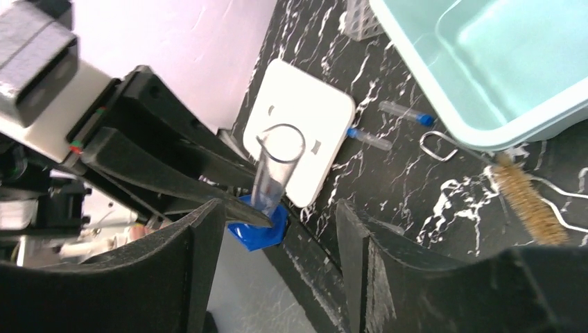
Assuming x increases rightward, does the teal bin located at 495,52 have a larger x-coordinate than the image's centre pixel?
yes
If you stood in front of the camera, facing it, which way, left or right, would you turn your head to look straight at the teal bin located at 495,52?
left
